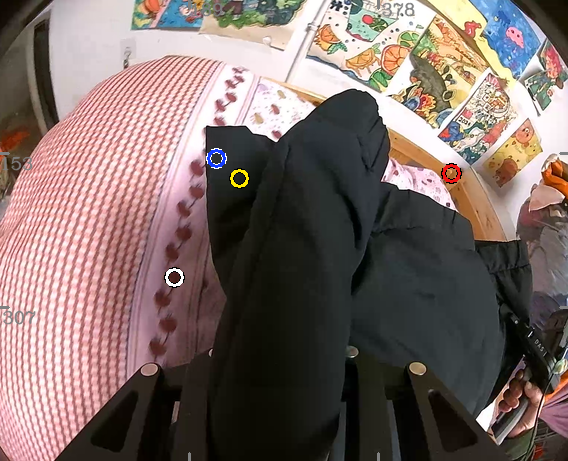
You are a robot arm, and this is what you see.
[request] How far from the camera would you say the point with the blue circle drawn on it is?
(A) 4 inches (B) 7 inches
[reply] B
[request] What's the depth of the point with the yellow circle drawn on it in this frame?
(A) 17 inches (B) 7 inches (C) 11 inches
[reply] B
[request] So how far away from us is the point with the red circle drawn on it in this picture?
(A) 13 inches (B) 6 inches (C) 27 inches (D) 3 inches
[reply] C
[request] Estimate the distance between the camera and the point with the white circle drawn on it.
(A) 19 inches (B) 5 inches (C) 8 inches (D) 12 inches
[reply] C
